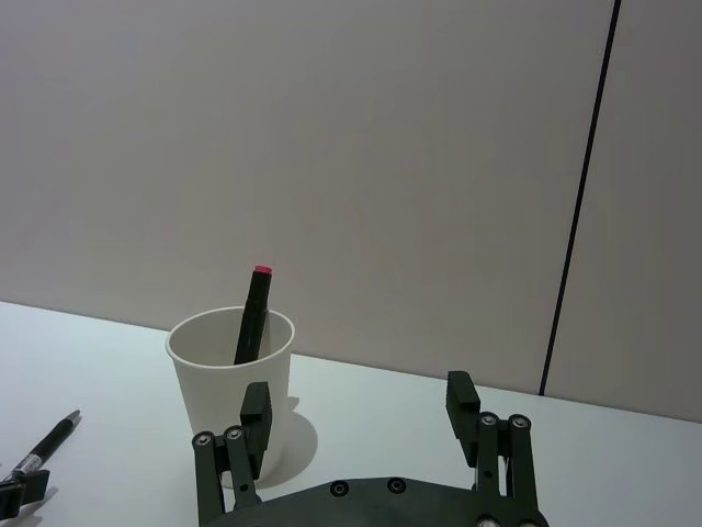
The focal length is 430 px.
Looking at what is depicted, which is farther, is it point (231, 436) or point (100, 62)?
point (100, 62)

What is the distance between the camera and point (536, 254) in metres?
0.38

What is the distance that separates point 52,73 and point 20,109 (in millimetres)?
66

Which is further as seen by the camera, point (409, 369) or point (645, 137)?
point (409, 369)

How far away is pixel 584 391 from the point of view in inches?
15.94

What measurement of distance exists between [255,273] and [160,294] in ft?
0.80

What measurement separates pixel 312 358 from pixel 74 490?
0.783 feet

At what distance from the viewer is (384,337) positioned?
0.45 meters

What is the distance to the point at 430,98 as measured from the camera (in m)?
0.36

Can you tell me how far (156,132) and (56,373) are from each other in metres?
0.27

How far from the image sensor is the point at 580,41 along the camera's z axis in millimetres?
312

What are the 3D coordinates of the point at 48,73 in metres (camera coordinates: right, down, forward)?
(-0.317, -0.202, 0.452)

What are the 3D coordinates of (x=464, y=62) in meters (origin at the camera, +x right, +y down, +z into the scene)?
(0.092, -0.160, 0.340)

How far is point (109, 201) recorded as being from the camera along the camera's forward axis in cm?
49.2

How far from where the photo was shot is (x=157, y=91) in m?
0.43

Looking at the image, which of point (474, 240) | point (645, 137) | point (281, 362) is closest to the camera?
point (281, 362)

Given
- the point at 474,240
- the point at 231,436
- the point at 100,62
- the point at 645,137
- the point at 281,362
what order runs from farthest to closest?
the point at 100,62, the point at 474,240, the point at 645,137, the point at 281,362, the point at 231,436

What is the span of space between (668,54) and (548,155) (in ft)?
0.32

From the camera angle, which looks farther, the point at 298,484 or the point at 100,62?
the point at 100,62

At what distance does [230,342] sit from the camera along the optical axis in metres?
0.34

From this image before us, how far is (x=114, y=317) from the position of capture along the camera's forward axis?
1.809 feet

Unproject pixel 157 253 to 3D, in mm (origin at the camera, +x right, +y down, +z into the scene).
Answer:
(-222, -13, 499)

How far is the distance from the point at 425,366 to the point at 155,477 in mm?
263
